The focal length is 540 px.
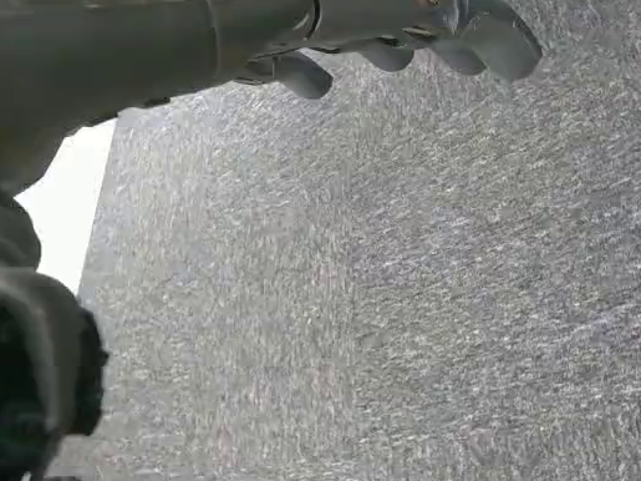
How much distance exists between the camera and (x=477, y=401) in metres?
0.667

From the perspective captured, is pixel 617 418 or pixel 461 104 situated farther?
pixel 461 104

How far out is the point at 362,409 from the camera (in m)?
0.820

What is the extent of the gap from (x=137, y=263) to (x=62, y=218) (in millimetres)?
512

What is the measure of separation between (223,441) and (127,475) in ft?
1.290

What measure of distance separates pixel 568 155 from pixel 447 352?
314mm

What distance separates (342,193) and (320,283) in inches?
6.67

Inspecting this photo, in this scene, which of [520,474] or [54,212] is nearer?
[520,474]

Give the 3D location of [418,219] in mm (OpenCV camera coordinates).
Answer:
(157, -33, 831)

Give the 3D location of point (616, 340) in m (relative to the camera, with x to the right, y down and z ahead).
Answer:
(0.330, 0.112, 0.548)

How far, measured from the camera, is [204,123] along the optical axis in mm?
1514

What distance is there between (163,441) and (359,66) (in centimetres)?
91.8

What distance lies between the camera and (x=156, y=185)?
1658mm

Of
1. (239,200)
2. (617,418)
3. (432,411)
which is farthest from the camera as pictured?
(239,200)

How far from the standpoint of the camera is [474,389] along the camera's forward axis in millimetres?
674

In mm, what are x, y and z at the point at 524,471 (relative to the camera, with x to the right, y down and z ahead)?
(239, 273, 592)

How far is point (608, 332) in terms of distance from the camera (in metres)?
0.558

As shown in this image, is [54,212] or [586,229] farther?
[54,212]

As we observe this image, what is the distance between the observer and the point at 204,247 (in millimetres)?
1339

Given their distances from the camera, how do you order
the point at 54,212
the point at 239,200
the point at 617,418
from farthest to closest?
the point at 54,212, the point at 239,200, the point at 617,418

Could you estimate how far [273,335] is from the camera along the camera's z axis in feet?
3.435

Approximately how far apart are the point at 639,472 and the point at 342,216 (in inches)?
24.62

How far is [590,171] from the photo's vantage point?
63.0cm
